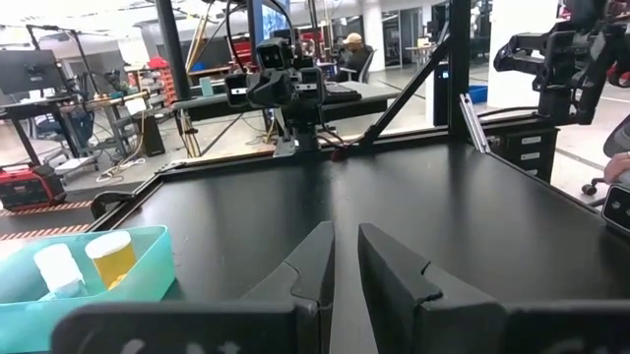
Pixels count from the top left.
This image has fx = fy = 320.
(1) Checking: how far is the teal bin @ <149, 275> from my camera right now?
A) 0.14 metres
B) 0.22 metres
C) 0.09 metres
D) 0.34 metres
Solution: D
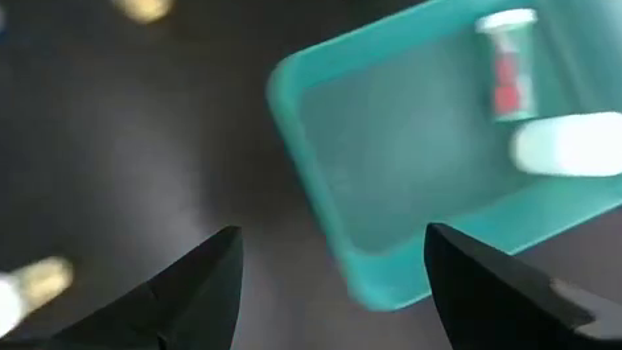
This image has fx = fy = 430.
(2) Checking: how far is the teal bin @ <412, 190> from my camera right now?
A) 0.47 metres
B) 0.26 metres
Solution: B
